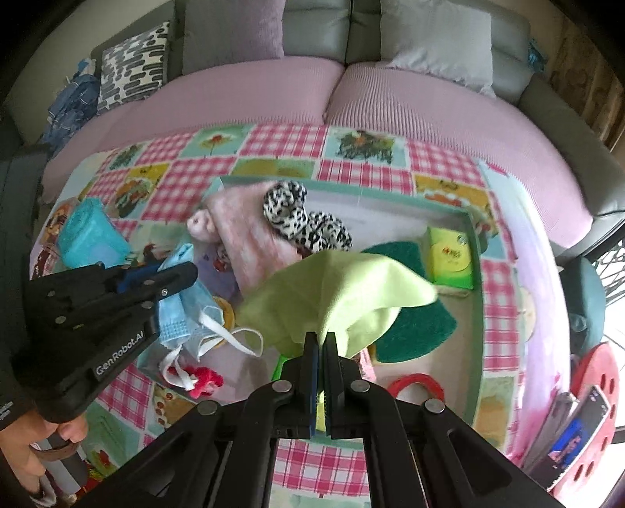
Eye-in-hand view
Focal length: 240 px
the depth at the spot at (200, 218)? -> 196 mm
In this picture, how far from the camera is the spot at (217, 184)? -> 249 mm
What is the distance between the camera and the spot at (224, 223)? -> 192 mm
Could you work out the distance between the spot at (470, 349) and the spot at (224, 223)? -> 242 mm
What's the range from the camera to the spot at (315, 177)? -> 281 mm
